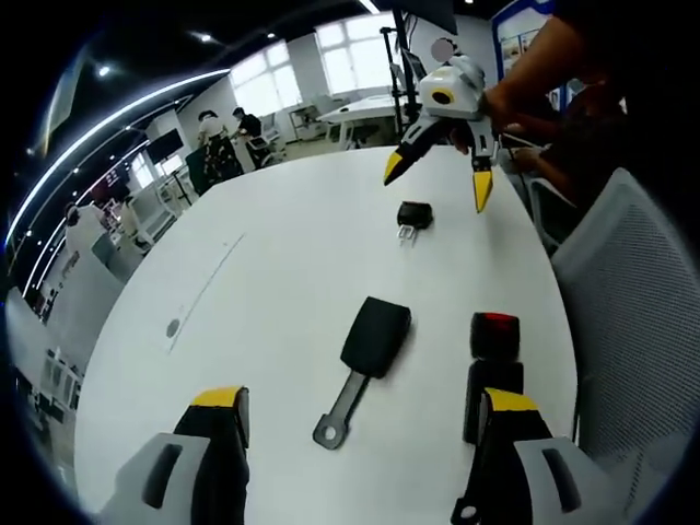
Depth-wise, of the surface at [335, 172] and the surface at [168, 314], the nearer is the surface at [168, 314].
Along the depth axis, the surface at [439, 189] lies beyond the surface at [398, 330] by 19.0 cm.
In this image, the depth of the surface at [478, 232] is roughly 31.2 cm.
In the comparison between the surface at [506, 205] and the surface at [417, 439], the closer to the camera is the surface at [417, 439].
